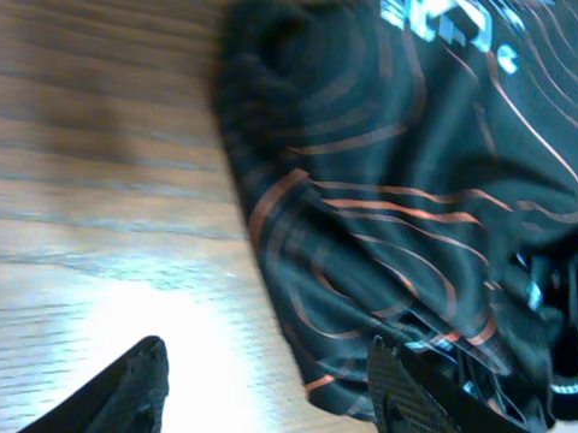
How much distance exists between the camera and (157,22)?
13.1 centimetres

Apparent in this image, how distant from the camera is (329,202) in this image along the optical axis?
5.82 inches

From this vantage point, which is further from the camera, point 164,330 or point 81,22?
point 164,330

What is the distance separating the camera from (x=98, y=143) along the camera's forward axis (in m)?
0.13

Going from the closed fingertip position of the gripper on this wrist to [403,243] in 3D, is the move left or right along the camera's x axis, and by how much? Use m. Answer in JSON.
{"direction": "right", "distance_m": 0.049}

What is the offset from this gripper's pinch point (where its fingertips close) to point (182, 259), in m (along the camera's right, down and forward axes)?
(-0.036, -0.017, 0.056)

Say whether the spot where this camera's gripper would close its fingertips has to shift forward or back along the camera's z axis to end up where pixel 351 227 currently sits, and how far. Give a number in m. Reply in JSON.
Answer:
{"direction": "forward", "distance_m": 0.053}

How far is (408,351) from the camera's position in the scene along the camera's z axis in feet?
0.27

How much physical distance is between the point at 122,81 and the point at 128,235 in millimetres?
54

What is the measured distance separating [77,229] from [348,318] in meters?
0.10

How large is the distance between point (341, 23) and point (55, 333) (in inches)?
5.99

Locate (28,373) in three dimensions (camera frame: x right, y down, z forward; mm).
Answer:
(-95, 57, 136)

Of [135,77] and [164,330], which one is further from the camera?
[164,330]

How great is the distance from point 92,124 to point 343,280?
0.11 meters

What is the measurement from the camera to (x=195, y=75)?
0.457 ft

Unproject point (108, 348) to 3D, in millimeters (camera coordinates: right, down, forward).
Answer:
(-69, 51, 147)

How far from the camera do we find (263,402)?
180 millimetres

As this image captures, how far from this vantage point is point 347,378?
0.517 ft

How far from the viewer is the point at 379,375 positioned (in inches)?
3.46

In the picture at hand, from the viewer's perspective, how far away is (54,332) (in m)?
0.14

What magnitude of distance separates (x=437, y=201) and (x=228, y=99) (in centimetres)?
8.7

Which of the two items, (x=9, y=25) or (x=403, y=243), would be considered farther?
(x=403, y=243)

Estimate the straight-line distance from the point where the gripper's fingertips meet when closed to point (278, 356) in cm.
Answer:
8.9

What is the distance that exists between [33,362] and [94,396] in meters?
0.10

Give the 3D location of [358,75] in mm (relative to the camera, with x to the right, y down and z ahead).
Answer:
(25, -51, 143)
